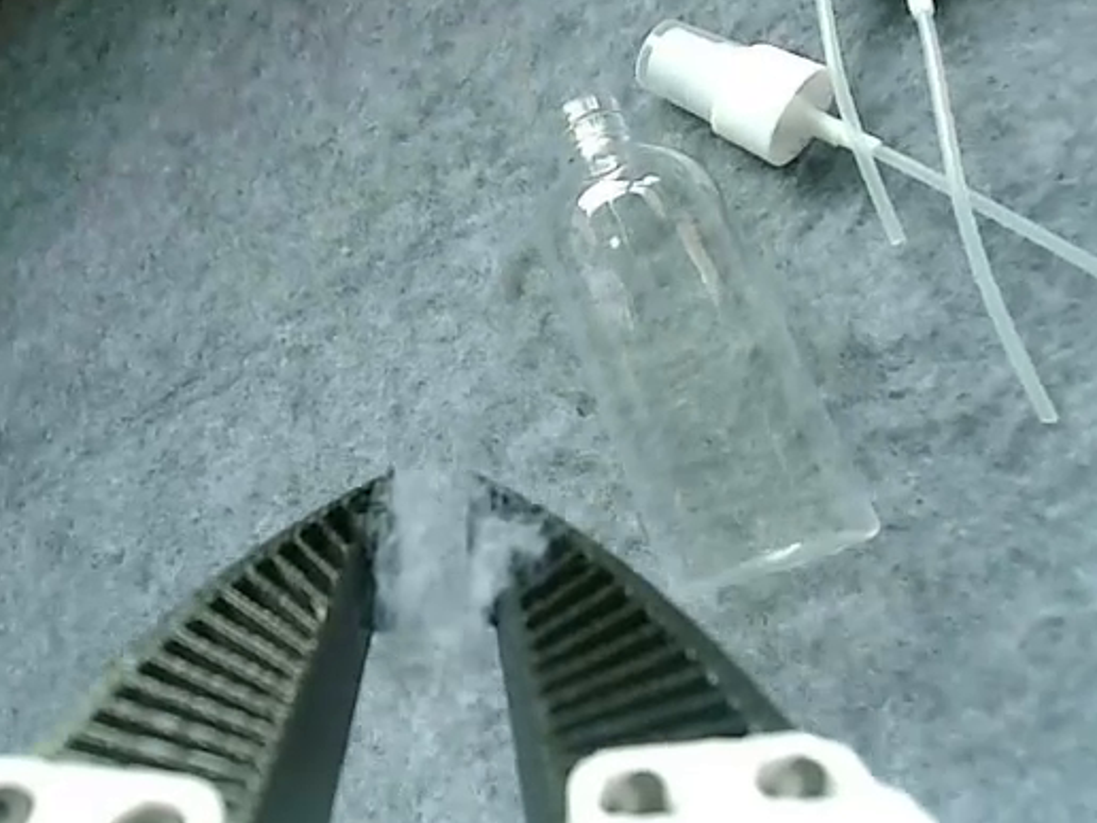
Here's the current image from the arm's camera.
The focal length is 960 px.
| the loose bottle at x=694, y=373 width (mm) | 45 |
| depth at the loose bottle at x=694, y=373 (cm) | 21 |
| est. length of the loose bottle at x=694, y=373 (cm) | 12 |
